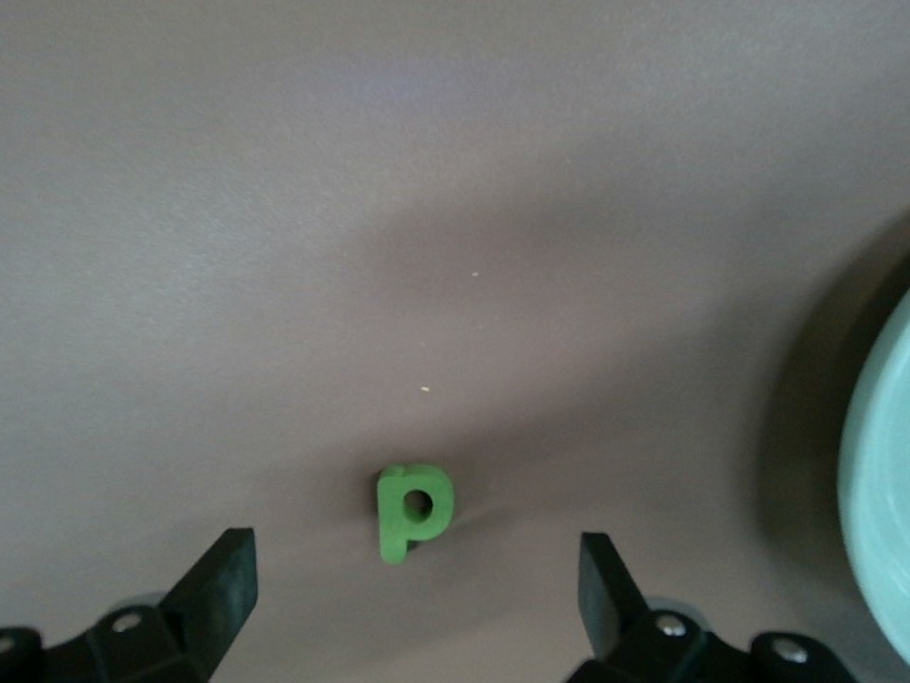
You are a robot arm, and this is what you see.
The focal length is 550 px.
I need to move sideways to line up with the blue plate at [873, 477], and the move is 6 inches to the right.
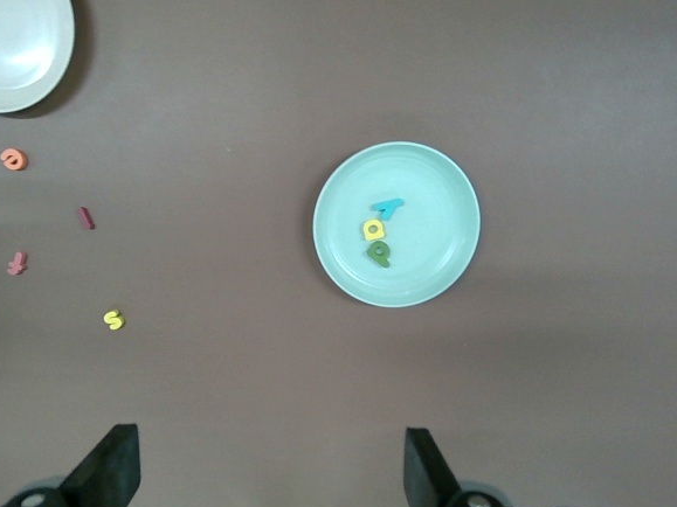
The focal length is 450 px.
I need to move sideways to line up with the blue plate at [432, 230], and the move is 7 inches to the right.
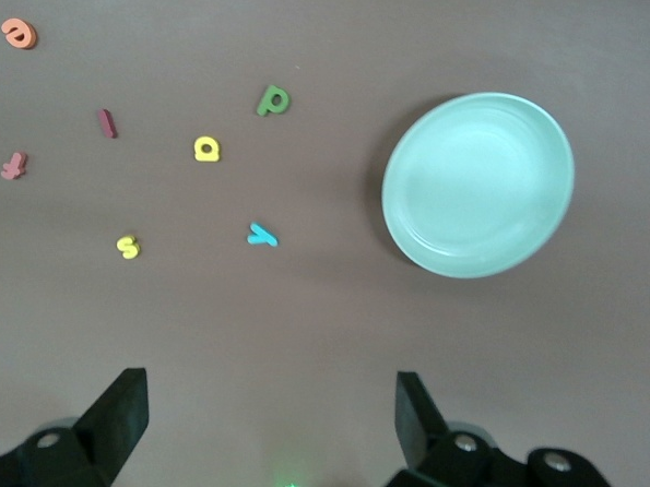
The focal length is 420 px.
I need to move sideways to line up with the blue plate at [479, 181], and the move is 8 inches to the right.
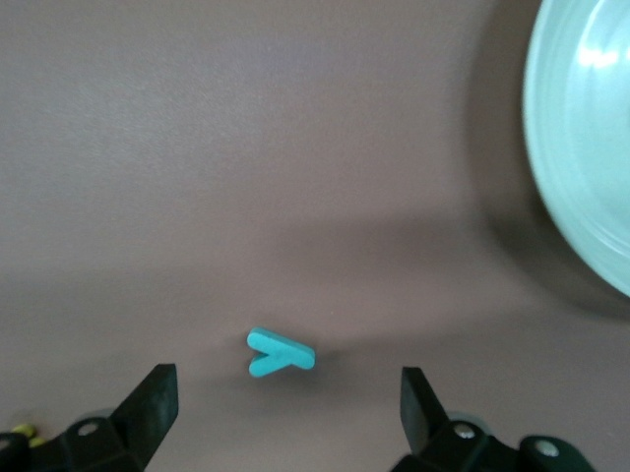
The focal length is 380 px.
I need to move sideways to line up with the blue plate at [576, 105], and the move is 5 inches to the right.
